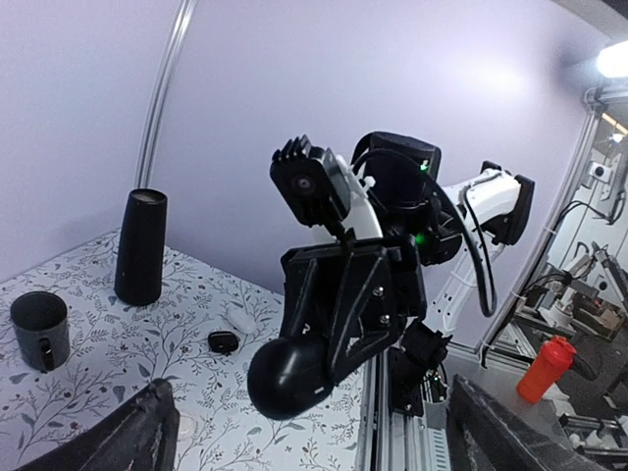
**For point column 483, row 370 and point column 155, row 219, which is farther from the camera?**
Point column 483, row 370.

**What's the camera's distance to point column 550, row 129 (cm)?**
Approx. 60.9cm.

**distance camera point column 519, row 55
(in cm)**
Approx. 58.0cm.

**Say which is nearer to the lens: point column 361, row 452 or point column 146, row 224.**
Point column 361, row 452.

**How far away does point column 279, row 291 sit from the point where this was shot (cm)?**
Approx. 85.5cm.

